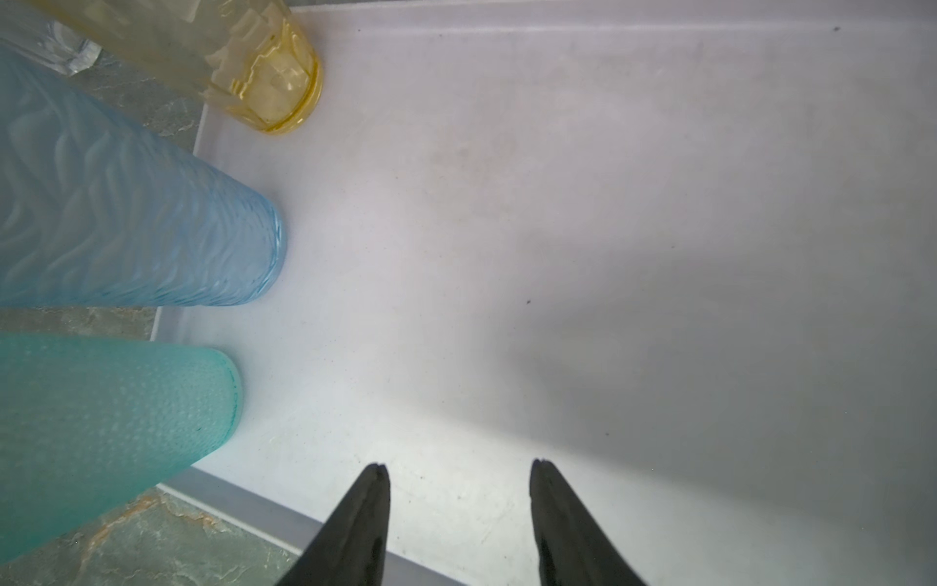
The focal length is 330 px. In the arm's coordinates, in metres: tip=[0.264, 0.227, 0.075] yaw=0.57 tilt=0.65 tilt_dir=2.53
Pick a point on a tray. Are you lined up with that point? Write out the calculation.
Tray: at (584, 203)
Going straight down, the gripper lands at: (491, 421)
Gap right in the image ≈ 0.045 m
Gap up in the image ≈ 0.095 m
Image right, in the arm's axes = (cos(yaw), sin(yaw)) = (cos(0.57), sin(0.57)) = (0.842, 0.540)
Image up, in the arm's axes = (-sin(yaw), cos(yaw)) = (-0.540, 0.842)
Move = gap right × image right + gap up × image up = 0.045 × (0.842, 0.540) + 0.095 × (-0.540, 0.842) = (-0.013, 0.104) m
New position = tip + move = (0.264, 0.227) + (-0.013, 0.104) = (0.251, 0.331) m
Length of the move = √((-0.013)² + 0.104²) = 0.105 m
Lined up (within 0.02 m)? 0.105 ≥ 0.02, so no
